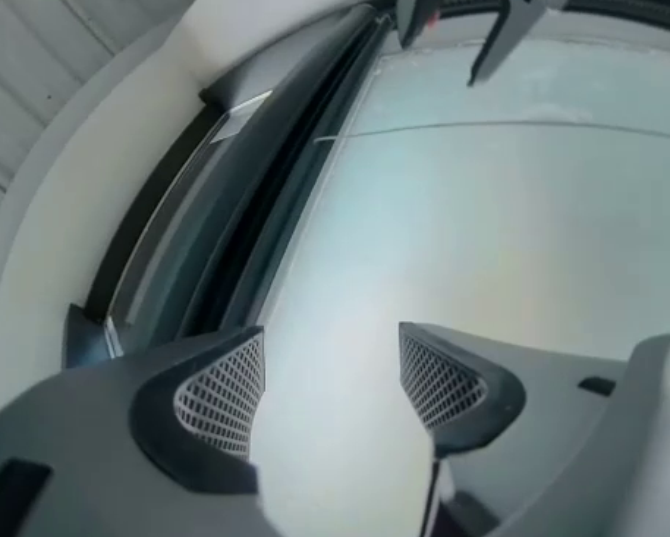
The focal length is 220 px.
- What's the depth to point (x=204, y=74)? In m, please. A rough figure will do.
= 0.56
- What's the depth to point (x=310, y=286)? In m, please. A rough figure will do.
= 0.21
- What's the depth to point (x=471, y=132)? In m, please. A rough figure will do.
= 0.19
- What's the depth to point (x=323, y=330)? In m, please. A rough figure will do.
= 0.19
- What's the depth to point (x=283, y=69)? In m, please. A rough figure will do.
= 0.45
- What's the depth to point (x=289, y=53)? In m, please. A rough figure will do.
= 0.40
